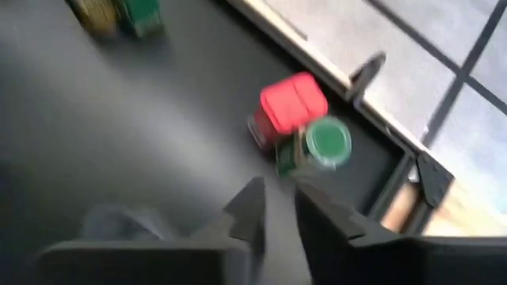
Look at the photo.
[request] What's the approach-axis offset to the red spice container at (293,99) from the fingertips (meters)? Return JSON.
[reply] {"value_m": 0.173}
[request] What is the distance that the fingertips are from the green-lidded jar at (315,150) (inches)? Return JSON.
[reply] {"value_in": 5.3}
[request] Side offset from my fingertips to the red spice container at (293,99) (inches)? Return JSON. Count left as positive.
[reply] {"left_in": -1.0}
